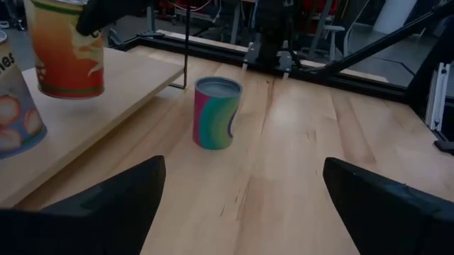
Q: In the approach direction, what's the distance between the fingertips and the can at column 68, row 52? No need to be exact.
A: 6 in
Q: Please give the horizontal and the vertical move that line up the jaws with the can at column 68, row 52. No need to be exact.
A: Left by 7 in / up by 2 in
